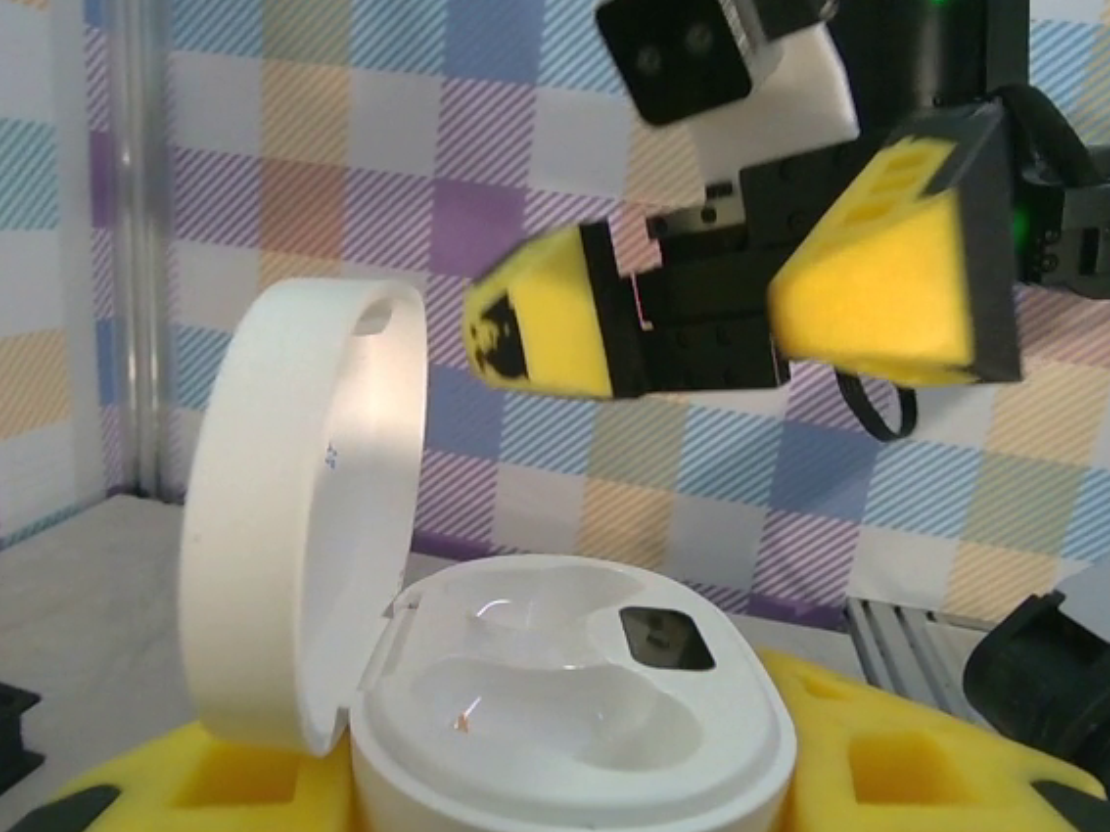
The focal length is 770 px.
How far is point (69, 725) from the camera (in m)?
0.450
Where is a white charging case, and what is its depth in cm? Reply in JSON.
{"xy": [533, 733], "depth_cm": 6.1}
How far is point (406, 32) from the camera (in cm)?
68.5
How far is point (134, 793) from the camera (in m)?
0.058
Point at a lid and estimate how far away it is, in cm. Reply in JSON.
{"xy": [304, 484], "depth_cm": 5.1}
